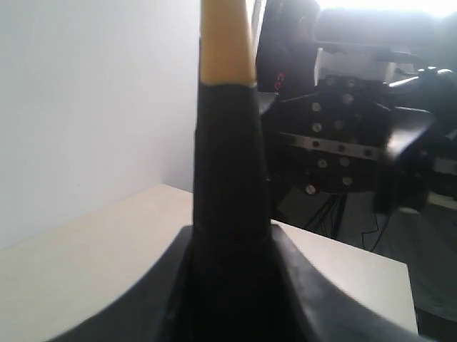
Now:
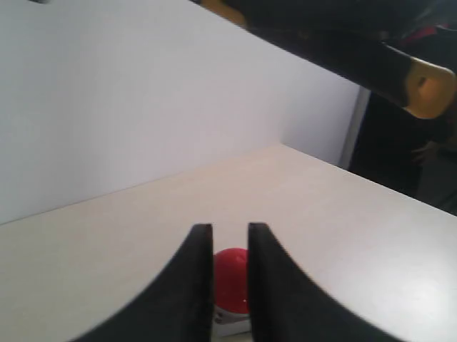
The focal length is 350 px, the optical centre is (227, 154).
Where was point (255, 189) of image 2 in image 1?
[133, 239]
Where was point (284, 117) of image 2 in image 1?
[160, 159]
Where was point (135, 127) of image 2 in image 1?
out of view
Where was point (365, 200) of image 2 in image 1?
hidden
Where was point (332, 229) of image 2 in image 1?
hidden
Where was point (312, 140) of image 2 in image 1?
[191, 177]
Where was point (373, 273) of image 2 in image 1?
hidden
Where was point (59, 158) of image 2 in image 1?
out of view
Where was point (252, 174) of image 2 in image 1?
[129, 222]
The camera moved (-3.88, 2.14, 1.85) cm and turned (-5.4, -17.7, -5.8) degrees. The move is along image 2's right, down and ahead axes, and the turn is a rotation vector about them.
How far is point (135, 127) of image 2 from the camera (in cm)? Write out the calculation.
Same point in image 1: out of view, so can't triangulate
Depth by eye: about 65.8 cm
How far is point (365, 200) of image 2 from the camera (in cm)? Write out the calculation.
Same point in image 1: hidden, so can't triangulate
Depth by eye: about 82.9 cm
